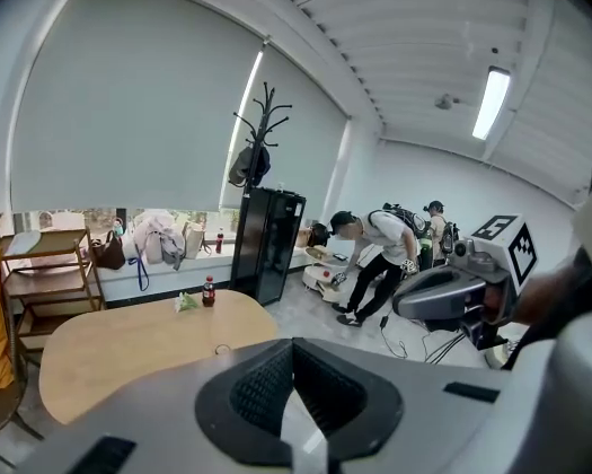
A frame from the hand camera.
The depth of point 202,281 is 1.41m.
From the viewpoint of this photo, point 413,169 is 2.77m away.
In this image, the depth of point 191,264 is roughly 1.28m.
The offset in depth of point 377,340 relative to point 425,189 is -1.23m.
